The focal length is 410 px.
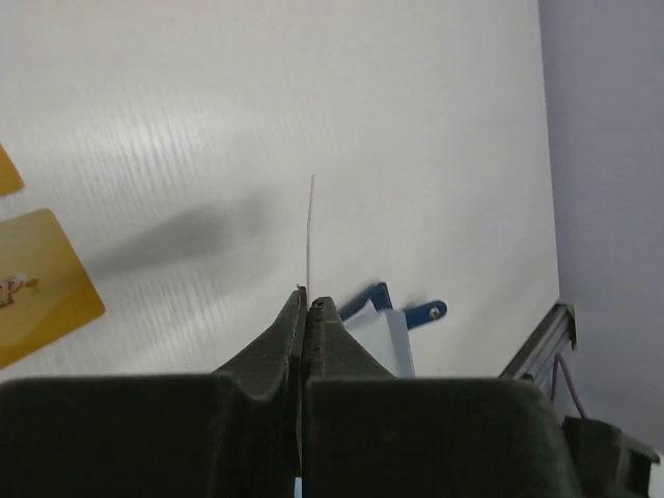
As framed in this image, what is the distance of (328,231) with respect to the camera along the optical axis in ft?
0.95

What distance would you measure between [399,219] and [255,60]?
173 millimetres

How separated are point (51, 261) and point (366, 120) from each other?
0.23 meters

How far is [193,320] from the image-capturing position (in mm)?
220

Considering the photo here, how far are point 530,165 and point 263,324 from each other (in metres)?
0.48

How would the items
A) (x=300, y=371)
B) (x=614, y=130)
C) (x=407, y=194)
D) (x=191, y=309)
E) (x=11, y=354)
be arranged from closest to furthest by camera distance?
(x=300, y=371)
(x=11, y=354)
(x=191, y=309)
(x=407, y=194)
(x=614, y=130)

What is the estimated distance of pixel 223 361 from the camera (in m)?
0.23

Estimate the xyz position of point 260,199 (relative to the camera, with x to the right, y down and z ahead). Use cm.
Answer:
(-4.5, -3.3, 24.9)

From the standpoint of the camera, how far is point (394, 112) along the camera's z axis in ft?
1.12

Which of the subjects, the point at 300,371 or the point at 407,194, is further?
the point at 407,194

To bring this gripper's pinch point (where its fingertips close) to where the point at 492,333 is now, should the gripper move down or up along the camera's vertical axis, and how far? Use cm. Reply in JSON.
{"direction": "down", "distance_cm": 7.9}

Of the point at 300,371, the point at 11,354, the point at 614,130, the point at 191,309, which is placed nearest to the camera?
the point at 300,371

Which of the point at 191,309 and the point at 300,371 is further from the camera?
the point at 191,309

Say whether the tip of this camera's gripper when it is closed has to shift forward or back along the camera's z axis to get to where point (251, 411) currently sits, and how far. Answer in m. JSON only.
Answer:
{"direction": "back", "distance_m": 0.106}

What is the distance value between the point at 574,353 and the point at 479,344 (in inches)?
14.94

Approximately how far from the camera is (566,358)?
72.2 centimetres

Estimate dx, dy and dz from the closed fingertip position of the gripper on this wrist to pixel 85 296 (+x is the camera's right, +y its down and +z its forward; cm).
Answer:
(-10.7, 0.0, 3.4)

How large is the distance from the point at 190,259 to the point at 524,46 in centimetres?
54.2

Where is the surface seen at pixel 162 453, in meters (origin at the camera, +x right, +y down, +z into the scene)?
(-0.013, 0.015, 0.030)

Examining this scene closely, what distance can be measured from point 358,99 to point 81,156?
19.8 cm

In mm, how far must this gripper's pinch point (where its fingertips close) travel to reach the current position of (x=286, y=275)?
119

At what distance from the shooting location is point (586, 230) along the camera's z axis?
0.65m

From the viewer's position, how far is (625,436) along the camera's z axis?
43.4 cm

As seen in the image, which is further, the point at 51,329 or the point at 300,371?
the point at 51,329

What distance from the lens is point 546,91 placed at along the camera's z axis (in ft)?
2.05

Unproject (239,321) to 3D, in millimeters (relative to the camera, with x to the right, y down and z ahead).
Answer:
(-57, 40, 241)

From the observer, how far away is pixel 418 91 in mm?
366
